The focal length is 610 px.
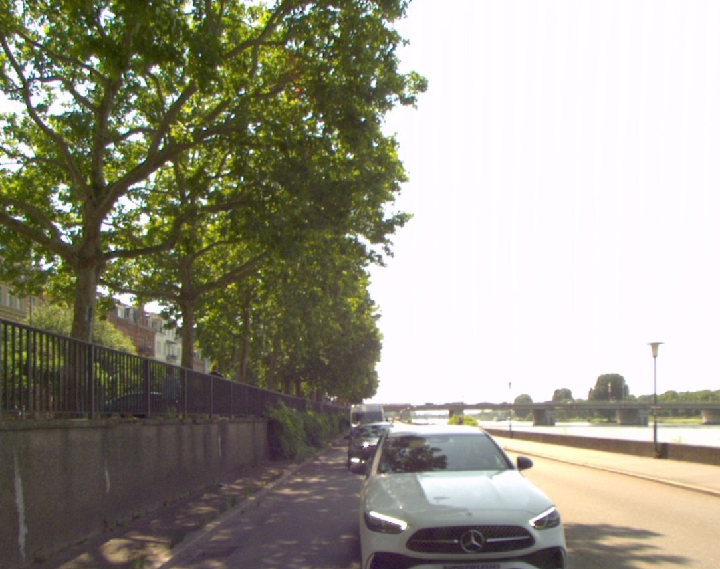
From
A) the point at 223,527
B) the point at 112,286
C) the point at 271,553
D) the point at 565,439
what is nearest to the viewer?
the point at 271,553

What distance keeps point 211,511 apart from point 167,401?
7.10 feet

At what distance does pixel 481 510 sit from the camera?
202 inches

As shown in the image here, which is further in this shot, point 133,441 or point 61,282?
point 61,282

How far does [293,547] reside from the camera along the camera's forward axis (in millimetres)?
7442

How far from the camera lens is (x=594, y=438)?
26086mm

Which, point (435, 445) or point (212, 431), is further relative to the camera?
point (212, 431)

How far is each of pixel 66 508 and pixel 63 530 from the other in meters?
0.24

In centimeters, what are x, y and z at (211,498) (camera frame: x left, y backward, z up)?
(294, -1138, -419)

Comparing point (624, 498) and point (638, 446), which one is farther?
point (638, 446)

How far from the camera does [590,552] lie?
6777 mm

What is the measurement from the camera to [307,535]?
8.21 metres

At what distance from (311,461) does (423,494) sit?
16298 mm

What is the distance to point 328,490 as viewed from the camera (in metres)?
13.2

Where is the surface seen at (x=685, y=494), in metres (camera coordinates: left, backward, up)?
(-7.06, -12.41, -4.49)

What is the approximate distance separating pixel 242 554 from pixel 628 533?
5357mm

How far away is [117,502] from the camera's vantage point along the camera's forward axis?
7.81 metres

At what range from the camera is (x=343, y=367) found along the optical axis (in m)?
49.8

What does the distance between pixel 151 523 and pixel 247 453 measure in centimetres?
772

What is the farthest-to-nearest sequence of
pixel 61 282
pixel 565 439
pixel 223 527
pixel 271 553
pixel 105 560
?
pixel 565 439 → pixel 61 282 → pixel 223 527 → pixel 271 553 → pixel 105 560

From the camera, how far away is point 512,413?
41.0 metres

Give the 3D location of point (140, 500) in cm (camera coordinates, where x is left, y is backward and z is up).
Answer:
(326, -852, -318)

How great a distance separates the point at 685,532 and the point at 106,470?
26.6 feet
